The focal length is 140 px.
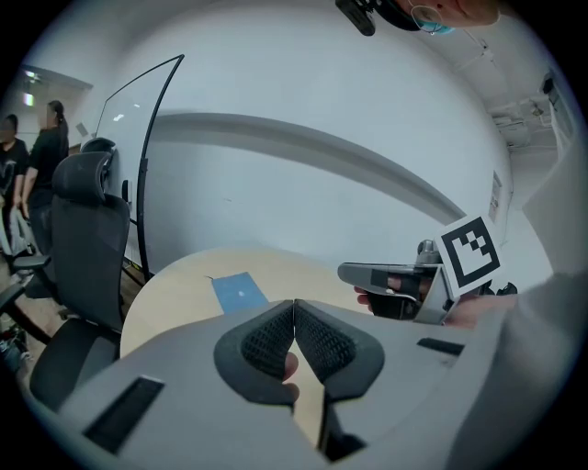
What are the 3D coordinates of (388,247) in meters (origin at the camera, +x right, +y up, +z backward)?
(0.715, -0.109, -0.945)

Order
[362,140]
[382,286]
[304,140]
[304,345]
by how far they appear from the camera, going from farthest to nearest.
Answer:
[304,140], [362,140], [382,286], [304,345]

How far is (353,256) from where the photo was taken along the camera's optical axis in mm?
965

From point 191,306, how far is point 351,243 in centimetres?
94.8

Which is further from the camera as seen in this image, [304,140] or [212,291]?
[304,140]

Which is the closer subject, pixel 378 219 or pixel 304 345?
pixel 304 345

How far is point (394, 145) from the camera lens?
638mm

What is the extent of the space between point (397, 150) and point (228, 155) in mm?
1069

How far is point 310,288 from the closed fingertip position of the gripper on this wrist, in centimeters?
53.9

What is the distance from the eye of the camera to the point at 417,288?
11.1 cm

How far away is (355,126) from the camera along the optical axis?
62.3 centimetres

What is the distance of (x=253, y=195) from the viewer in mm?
876

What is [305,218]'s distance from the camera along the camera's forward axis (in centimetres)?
90.7

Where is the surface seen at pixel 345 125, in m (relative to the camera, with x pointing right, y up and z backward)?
(0.280, 0.594, -0.624)

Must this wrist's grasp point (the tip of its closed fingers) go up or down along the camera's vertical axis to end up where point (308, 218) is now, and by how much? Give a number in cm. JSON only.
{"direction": "up", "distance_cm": 14.8}

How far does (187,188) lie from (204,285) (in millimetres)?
822

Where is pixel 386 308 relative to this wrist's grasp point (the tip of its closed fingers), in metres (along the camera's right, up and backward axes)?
(0.112, -0.047, -0.040)

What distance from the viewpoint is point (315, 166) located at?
0.818 m

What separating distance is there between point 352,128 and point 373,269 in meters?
0.819

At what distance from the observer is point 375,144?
0.644 metres

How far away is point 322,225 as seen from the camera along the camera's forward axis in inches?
36.00

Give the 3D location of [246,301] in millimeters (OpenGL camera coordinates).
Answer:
(-166, -237, -438)

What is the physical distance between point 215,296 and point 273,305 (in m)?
0.432

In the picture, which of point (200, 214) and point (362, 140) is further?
point (200, 214)

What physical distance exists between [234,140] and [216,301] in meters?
0.934

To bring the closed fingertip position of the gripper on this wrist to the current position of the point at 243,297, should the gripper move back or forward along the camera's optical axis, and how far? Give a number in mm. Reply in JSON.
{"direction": "forward", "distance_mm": 339}

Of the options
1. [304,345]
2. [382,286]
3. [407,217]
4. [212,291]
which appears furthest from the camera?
[407,217]
